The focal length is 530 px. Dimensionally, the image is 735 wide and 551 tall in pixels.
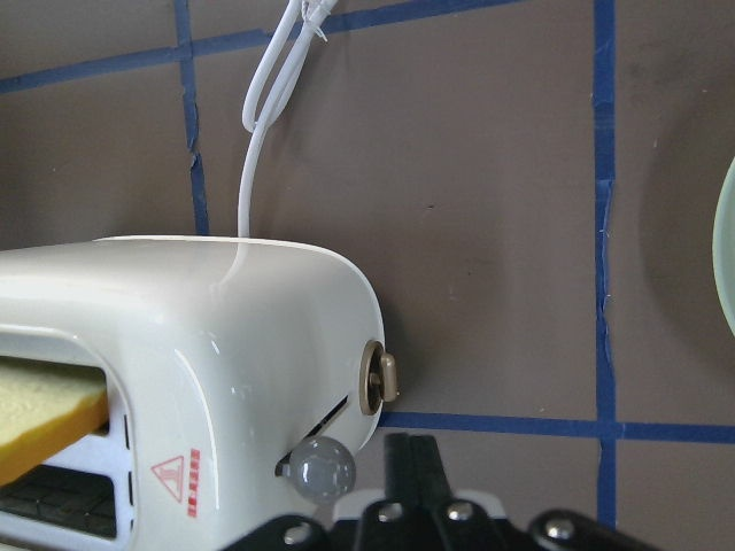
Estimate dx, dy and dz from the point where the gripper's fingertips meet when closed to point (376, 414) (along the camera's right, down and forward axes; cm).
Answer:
(-1.0, 2.2, 14.3)

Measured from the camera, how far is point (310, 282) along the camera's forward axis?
255 mm

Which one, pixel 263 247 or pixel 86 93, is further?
pixel 86 93

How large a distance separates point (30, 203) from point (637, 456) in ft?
1.440

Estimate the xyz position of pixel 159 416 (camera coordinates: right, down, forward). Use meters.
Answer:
(-0.073, 0.049, 0.179)

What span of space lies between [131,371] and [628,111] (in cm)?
26.0

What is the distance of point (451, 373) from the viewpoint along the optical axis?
318mm

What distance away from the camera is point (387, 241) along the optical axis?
0.318 meters

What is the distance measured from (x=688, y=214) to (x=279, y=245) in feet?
0.732

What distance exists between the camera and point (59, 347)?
192 millimetres

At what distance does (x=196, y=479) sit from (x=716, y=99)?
288mm

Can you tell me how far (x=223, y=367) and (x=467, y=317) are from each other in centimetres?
16.8

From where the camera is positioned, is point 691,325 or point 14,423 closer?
point 14,423

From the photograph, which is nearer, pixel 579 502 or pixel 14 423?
pixel 14 423

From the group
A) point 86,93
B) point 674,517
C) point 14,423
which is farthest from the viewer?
point 86,93

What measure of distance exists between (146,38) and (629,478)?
39.9 centimetres

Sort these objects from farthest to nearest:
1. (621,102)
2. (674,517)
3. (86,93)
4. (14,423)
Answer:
(86,93)
(674,517)
(621,102)
(14,423)

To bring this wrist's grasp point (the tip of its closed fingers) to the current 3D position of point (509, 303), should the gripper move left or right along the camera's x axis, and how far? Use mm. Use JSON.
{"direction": "right", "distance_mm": 66}

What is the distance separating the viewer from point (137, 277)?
0.208 meters

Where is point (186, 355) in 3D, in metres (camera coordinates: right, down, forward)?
(-0.063, 0.028, 0.178)

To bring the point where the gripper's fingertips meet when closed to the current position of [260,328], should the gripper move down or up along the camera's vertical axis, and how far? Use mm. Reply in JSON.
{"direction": "up", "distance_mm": 38}

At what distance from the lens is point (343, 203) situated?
0.322m

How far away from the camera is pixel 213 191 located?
346 millimetres

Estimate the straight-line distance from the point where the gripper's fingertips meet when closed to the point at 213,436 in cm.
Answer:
6.6

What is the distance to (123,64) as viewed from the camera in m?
0.351

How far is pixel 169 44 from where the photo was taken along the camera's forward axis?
1.114ft

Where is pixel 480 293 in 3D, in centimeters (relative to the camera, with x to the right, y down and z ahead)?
(6.1, 1.2, 30.6)
